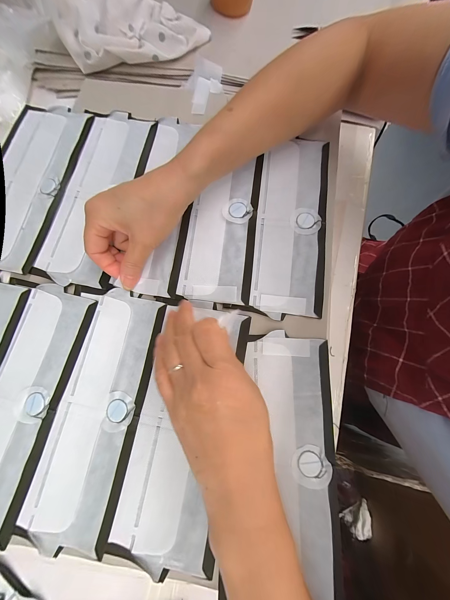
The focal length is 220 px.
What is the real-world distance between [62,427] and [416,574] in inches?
22.53

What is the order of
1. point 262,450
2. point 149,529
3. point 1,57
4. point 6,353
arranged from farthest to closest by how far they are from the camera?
point 1,57, point 6,353, point 149,529, point 262,450

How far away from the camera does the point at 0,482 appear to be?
20.6 centimetres

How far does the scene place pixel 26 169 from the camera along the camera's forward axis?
10.96 inches

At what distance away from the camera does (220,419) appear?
0.488 ft

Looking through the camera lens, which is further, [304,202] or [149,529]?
[304,202]

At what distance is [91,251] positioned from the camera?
0.218 m

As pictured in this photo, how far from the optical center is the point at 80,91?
328mm

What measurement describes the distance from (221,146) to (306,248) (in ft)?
0.457

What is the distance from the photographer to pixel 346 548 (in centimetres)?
42.4

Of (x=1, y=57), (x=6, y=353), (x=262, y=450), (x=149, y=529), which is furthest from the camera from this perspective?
(x=1, y=57)

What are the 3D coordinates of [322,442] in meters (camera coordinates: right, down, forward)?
(0.094, 0.138, 0.210)

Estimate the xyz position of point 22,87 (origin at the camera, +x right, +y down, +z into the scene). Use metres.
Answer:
(-0.297, -0.311, 0.316)

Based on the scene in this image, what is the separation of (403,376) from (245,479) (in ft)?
0.611

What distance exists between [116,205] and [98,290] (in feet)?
0.338

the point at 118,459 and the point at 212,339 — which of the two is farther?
the point at 118,459

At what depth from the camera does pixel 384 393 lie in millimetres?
229

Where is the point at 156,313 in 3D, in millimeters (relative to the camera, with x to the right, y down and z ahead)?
(-77, 16, 241)

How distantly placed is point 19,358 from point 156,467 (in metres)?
0.183

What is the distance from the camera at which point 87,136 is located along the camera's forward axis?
0.949 feet

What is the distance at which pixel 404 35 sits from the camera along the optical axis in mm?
195

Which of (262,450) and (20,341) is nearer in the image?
(262,450)

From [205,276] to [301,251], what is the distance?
0.117 meters
